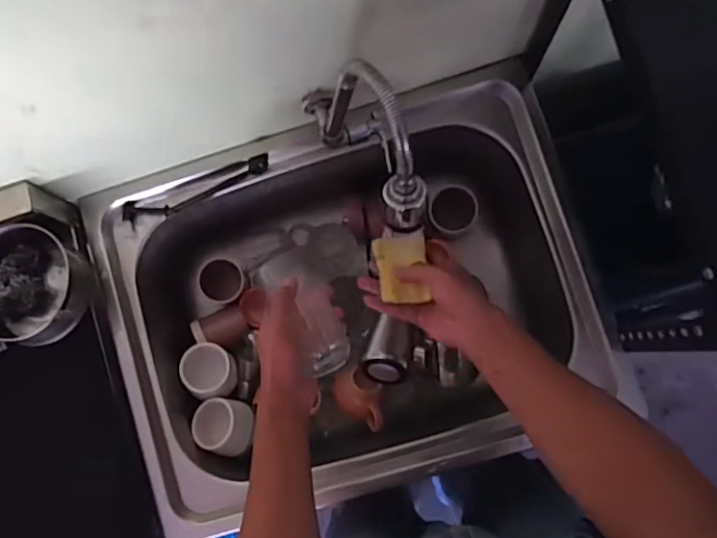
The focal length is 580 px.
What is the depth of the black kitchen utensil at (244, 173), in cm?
77.8
